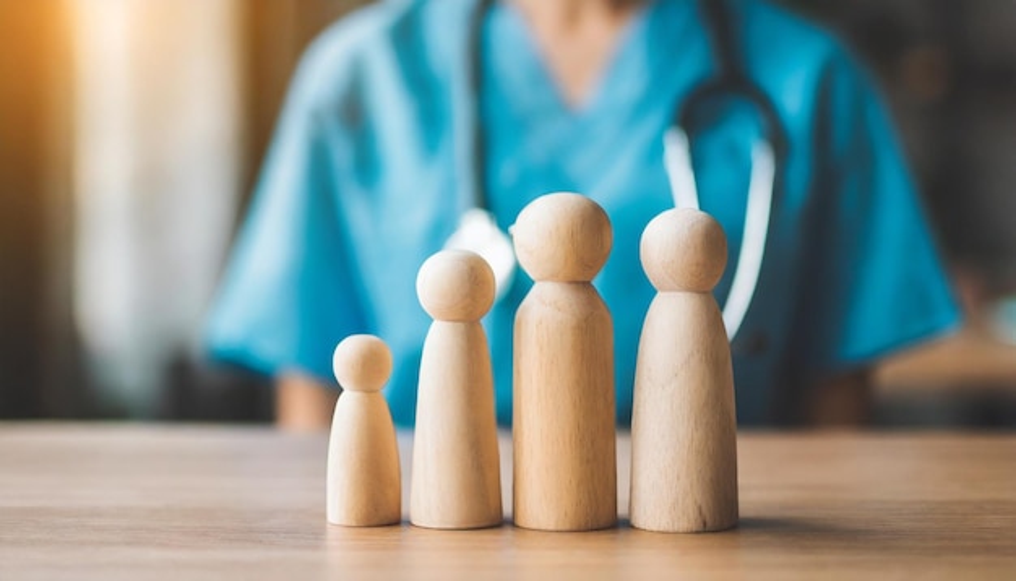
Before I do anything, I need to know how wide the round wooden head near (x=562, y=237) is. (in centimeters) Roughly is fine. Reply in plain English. The round wooden head near (x=562, y=237) measures 3 centimeters across.
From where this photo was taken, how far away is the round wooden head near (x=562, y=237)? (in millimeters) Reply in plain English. Looking through the camera, the round wooden head near (x=562, y=237) is about 502 millimeters away.
